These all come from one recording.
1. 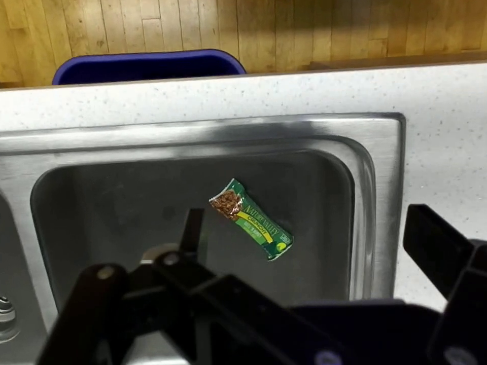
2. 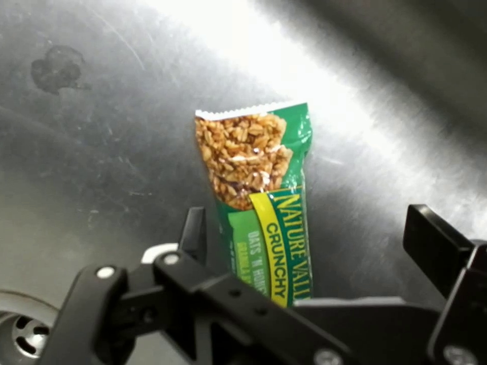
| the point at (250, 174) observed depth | 6.5 inches. |
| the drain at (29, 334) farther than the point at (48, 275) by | 2.3 inches. |
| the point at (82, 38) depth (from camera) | 6.5 inches. |
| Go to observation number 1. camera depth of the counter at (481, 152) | 15.4 inches. |
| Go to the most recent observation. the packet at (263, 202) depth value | 6.5 inches. |
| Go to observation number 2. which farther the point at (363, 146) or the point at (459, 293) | The point at (363, 146). |
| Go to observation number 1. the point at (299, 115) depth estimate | 14.7 inches. |
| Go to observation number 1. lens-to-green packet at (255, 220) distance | 20.8 inches. |
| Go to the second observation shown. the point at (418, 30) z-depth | 6.7 inches. |
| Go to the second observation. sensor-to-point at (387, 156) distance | 7.4 inches. |
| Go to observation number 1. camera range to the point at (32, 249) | 17.1 inches. |
